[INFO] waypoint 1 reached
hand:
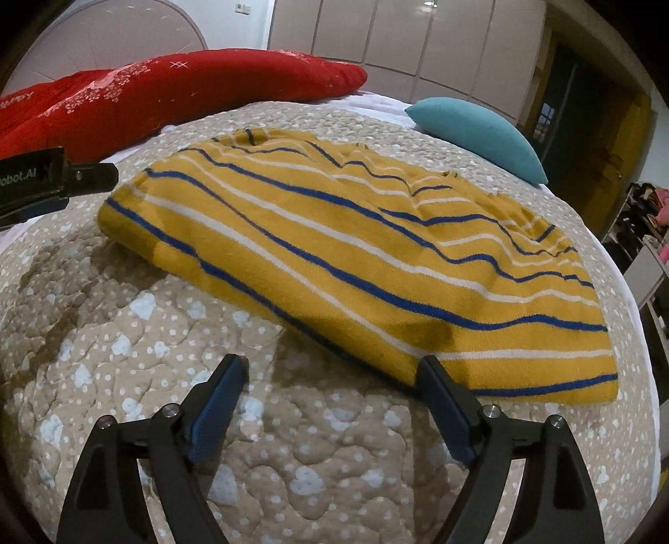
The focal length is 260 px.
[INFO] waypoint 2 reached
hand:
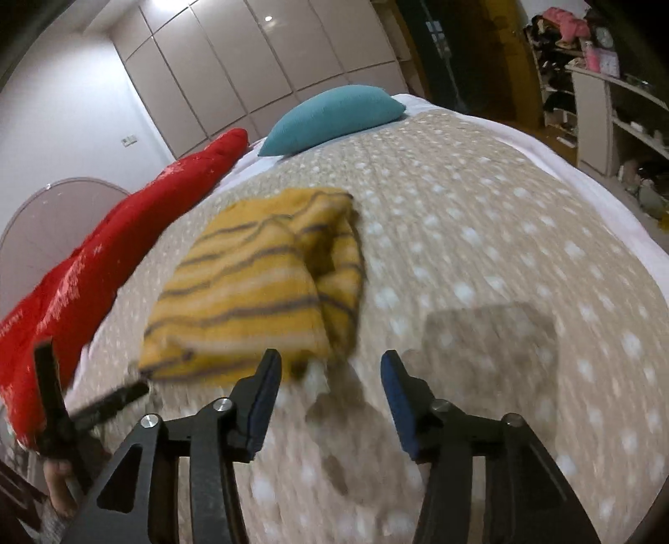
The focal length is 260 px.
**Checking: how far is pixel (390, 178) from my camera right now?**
Somewhere near 31.8 cm.

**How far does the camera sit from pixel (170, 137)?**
About 172.2 cm.

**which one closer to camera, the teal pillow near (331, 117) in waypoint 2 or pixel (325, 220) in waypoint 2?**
The closer one is pixel (325, 220) in waypoint 2.

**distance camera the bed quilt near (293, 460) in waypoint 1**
Depth: 8.2 cm.

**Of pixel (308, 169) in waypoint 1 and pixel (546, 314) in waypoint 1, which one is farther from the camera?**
pixel (308, 169) in waypoint 1

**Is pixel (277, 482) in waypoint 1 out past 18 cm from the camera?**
No.

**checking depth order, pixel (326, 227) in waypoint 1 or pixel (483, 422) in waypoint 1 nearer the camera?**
Pixel (483, 422) in waypoint 1 is in front.

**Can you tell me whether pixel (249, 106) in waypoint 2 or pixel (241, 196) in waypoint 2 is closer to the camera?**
Pixel (241, 196) in waypoint 2 is the nearer one.

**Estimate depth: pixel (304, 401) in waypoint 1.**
About 10.0 cm from the camera.

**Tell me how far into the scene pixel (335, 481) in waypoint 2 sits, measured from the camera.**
It's roughly 10.8 cm from the lens.

